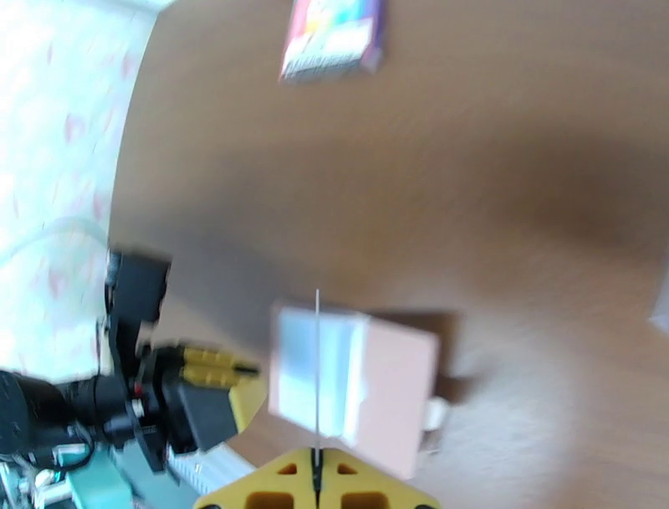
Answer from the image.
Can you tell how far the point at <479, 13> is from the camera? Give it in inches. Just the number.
7.2
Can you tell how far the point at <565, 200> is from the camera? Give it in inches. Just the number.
6.7
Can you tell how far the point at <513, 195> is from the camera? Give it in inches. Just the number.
7.5
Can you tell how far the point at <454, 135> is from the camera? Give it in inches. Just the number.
8.3
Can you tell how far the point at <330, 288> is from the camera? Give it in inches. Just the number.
10.8
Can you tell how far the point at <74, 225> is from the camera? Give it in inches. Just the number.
22.5
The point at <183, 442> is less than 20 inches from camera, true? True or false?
True.
